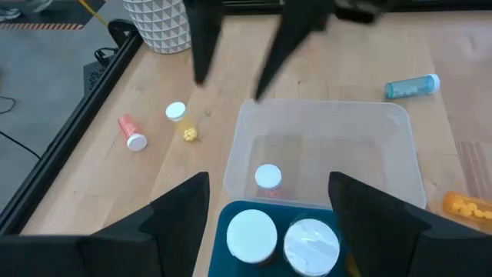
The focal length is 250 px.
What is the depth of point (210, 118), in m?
0.39
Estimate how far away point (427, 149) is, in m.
0.31
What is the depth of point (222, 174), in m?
0.33
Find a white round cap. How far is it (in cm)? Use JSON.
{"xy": [251, 230], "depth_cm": 21.9}
